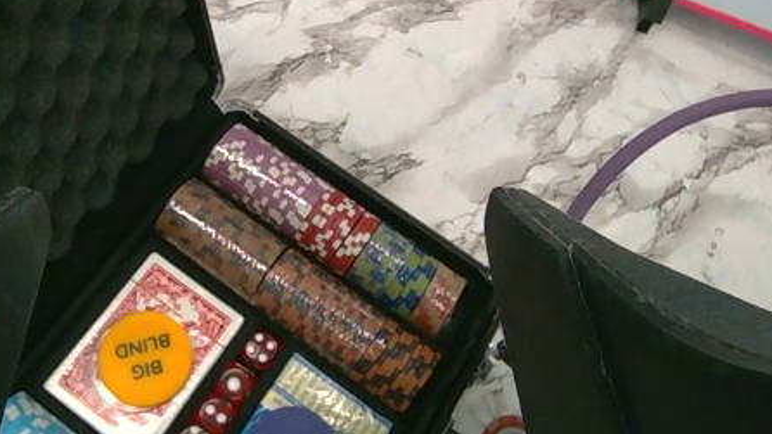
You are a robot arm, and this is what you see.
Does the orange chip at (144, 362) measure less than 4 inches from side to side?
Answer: yes
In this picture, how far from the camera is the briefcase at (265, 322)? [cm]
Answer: 41.5 centimetres
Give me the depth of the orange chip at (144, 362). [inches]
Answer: 15.3 inches
